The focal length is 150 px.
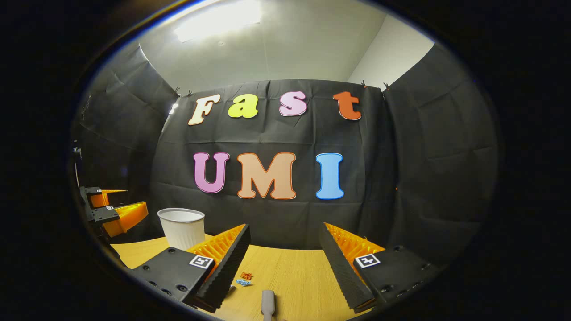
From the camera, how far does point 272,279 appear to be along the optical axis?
413 millimetres

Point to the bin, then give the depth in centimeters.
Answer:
(182, 227), 39.4 centimeters

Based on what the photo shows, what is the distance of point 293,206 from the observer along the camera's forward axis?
790 mm

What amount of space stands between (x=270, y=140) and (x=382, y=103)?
1017 mm

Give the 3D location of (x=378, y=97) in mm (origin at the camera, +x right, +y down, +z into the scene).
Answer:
(829, -750, 900)

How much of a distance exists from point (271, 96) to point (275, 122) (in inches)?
11.64

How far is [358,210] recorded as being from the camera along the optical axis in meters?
0.760

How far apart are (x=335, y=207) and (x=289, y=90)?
0.996 metres

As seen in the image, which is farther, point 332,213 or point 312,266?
point 332,213

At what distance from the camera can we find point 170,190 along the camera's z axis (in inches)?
34.16

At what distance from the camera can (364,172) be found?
79.8 cm

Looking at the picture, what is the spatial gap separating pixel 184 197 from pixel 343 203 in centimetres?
104.7

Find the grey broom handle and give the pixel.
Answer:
(267, 304)

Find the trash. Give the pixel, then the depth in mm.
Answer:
(243,281), 368 mm

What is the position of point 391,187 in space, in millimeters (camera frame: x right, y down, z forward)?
(734, 98, 793)

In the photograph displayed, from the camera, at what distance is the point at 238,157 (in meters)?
0.873

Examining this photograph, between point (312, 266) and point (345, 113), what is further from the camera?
point (345, 113)

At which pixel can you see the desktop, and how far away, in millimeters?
[294, 272], 484 millimeters

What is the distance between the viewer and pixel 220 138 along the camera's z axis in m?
0.920

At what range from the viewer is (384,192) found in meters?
0.789
